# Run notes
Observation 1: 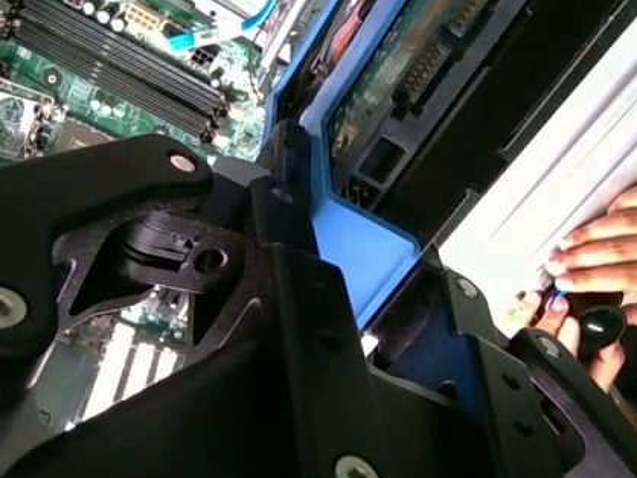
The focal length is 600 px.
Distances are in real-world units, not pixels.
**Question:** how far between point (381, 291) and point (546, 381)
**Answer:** 4.0 cm

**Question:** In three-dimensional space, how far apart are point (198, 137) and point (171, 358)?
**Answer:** 19.1 cm

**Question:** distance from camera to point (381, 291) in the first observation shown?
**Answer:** 13.8 cm

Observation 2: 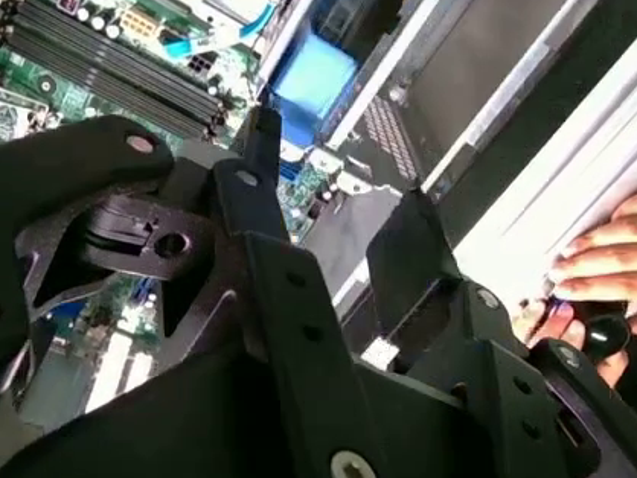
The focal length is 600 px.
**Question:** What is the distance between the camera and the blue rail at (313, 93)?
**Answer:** 23.4 cm

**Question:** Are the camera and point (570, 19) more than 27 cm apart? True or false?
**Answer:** false

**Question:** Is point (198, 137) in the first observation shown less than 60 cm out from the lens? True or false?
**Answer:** true

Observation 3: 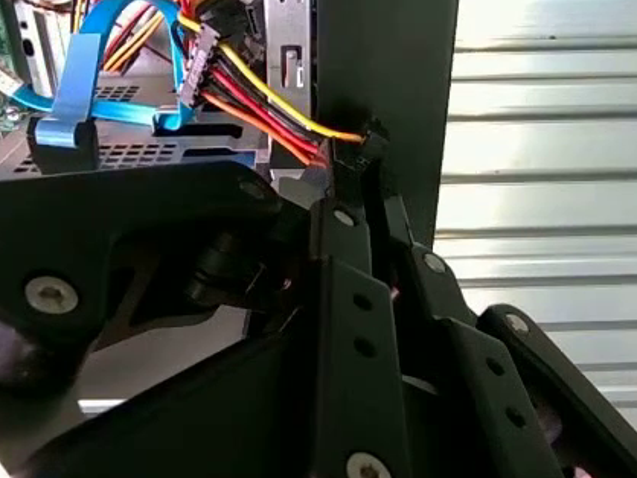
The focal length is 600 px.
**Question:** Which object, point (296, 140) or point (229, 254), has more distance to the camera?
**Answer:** point (296, 140)

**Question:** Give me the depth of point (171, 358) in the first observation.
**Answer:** 48.6 cm

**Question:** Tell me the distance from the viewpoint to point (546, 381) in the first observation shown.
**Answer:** 11.6 cm

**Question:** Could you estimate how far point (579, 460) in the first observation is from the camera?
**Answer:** 10.6 cm

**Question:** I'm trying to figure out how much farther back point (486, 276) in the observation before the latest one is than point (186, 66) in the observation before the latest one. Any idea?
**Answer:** 12.1 cm

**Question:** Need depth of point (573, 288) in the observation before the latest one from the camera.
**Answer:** 45.1 cm

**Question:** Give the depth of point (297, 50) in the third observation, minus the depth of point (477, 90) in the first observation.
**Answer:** 3.5 cm

